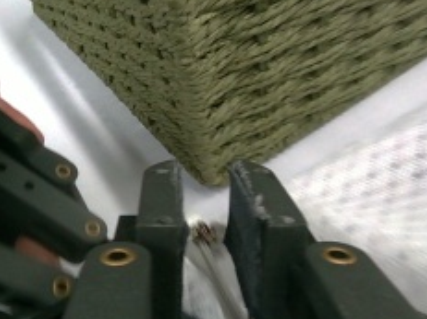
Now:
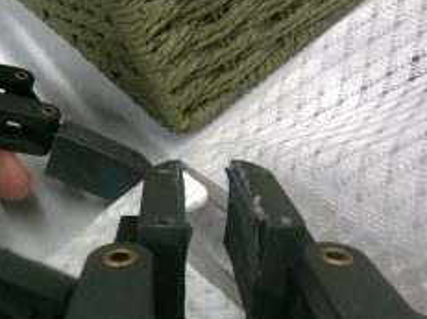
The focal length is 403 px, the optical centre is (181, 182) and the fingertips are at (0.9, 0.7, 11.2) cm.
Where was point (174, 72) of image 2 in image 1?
[219, 136]
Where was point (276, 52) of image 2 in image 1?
[303, 125]
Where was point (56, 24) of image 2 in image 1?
[92, 62]
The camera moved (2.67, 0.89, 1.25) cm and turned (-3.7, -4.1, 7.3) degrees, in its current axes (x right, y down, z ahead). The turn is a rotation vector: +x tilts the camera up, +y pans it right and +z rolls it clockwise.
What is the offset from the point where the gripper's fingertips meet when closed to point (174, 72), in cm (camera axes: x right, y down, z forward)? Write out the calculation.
In image 1: (219, 136)
Lens distortion: small
Corrected for the turn = (219, 136) rotated by (3.7, 4.1, -7.3) degrees = (241, 103)
Shift in x = 241 - 174 = 67 px
Pixels from centre = 241 - 181 = 60 px
Depth = (focal length * move right - pixels from centre * move ahead) / shift = (403 * 2.67 - 60 * 1.25) / 67 = (1076.01 - 75) / 67 = 1001.01 / 67 = 14.9 cm
Right of the camera = (x - centre x) * depth / focal length = (174 - 181) * 14.9 / 403 = -0.3 cm
Down from the camera = (y - centre y) * depth / focal length = (72 - 182) * 14.9 / 403 = -4.1 cm
Offset = (right, down, depth) - fingertips = (-0.3, -4.1, 14.9) - (0.9, 0.7, 11.2) = (-1.2, -4.8, 3.7) cm
Is that point where the fingertips would close? no
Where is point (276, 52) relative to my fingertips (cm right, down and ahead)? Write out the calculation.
In image 1: (303, 125)
Lens distortion: small
Corrected for the turn = (303, 125) rotated by (3.7, 4.1, -7.3) degrees = (327, 79)
Shift in x = 327 - 276 = 51 px
Pixels from centre = 327 - 181 = 146 px
Depth = (focal length * move right - pixels from centre * move ahead) / shift = (403 * 2.67 - 146 * 1.25) / 51 = (1076.01 - 182.5) / 51 = 893.51 / 51 = 17.5 cm
Right of the camera = (x - centre x) * depth / focal length = (276 - 181) * 17.5 / 403 = 4.1 cm
Down from the camera = (y - centre y) * depth / focal length = (52 - 182) * 17.5 / 403 = -5.6 cm
Offset = (right, down, depth) - fingertips = (4.1, -5.6, 17.5) - (0.9, 0.7, 11.2) = (3.2, -6.3, 6.3) cm
Is that point where the fingertips would close? no
